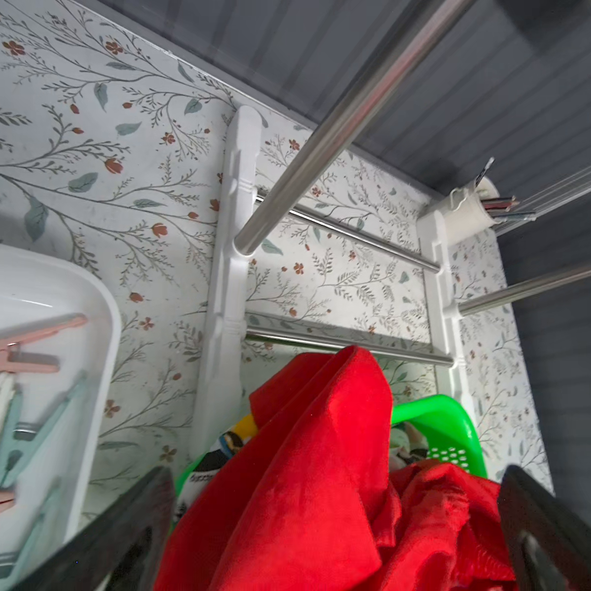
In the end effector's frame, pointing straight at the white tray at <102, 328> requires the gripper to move down.
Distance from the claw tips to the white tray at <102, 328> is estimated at 257 mm.
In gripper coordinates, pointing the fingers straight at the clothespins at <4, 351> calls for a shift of 242 mm left and 56 mm down.
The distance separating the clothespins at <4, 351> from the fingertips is 284 mm.
